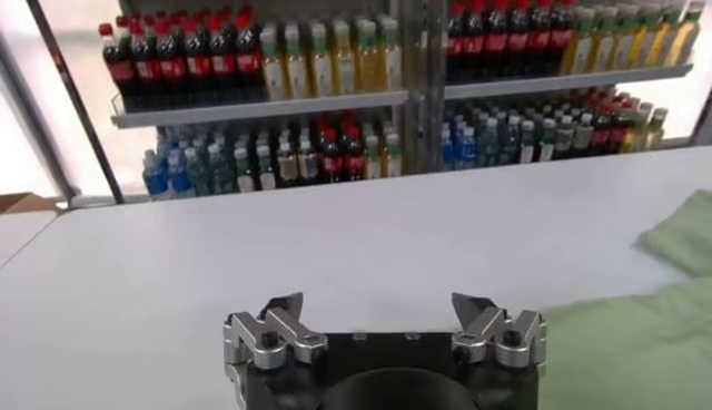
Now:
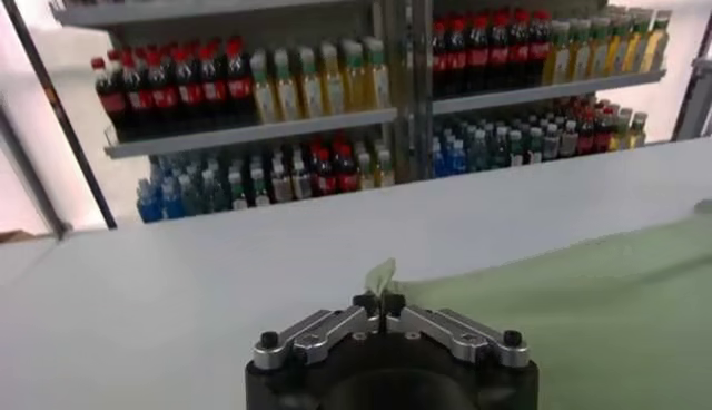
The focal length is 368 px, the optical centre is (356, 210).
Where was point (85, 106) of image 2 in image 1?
[91, 72]
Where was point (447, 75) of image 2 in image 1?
[462, 59]
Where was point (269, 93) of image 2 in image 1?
[278, 68]
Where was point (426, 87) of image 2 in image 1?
[440, 70]
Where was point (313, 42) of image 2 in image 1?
[325, 18]
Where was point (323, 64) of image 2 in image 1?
[334, 41]
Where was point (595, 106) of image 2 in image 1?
[614, 99]
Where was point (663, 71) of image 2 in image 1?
[690, 66]
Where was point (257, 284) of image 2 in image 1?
[249, 272]
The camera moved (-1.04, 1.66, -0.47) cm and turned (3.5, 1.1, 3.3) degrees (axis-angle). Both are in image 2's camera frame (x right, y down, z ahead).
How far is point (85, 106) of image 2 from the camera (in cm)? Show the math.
Match in image 1: (91, 72)
Lens distortion: small
Corrected for the turn = (91, 72) rotated by (-3.5, -1.1, -3.3) degrees = (79, 111)
Shift in x = 79 - 85 = -6 px, too small to triangulate
Depth ~ 148.4 cm
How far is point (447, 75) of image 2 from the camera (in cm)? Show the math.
Match in image 1: (462, 59)
Lens distortion: small
Corrected for the turn = (462, 59) rotated by (-3.5, -1.1, -3.3) degrees = (444, 80)
Shift in y = 80 - 75 = 5 px, too small to triangulate
Depth ~ 117.7 cm
